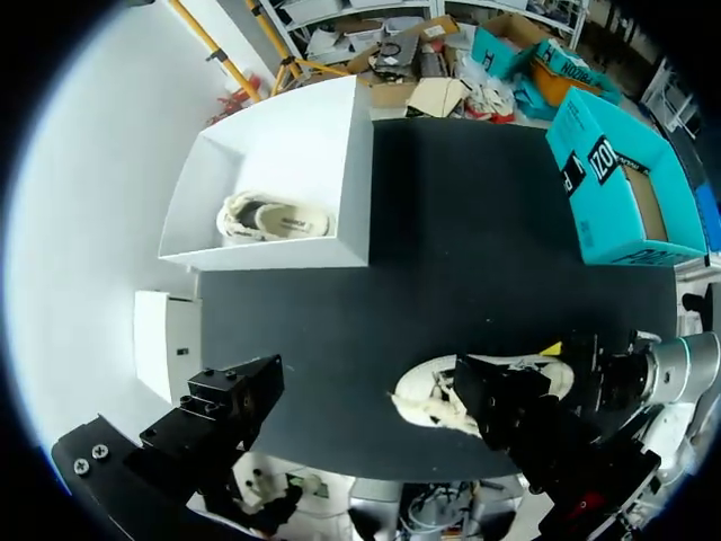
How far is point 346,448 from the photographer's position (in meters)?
0.326

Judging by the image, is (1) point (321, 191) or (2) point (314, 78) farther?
(2) point (314, 78)

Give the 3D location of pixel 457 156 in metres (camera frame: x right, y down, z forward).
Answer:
(0.162, -0.217, 0.366)

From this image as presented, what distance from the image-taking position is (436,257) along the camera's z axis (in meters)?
0.348

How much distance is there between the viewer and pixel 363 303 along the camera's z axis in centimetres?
36.1

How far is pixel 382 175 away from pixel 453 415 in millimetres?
382

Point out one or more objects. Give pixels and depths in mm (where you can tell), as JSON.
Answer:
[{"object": "shoe", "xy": [428, 399], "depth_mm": 260}, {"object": "white box", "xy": [265, 254], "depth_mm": 298}, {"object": "teal shoebox", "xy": [614, 182]}]

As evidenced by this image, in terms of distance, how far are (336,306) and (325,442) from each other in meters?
0.244

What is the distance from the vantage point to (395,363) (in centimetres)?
33.5

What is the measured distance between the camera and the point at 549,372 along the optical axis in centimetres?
23.5

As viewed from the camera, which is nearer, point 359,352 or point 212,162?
point 359,352

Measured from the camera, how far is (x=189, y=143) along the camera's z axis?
1.058 m

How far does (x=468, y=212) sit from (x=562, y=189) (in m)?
0.215

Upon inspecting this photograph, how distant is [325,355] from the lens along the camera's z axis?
36.0cm

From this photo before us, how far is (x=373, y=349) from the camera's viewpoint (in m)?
0.345

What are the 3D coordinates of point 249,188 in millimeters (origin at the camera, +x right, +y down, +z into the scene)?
(-262, -196, 457)

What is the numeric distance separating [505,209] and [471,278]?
0.445 feet

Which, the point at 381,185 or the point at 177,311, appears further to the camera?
the point at 177,311
